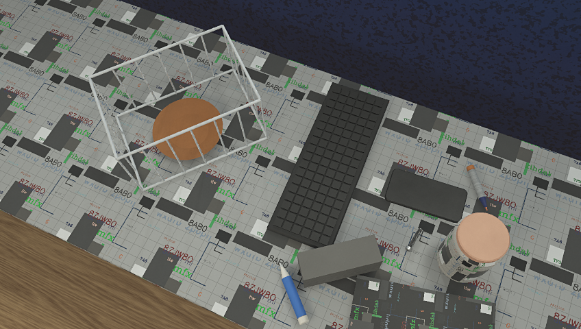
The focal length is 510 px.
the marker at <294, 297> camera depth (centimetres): 92
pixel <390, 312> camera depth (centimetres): 91
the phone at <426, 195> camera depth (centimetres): 100
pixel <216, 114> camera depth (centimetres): 109
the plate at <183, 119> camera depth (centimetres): 110
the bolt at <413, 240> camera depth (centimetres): 96
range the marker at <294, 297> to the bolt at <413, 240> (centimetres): 25
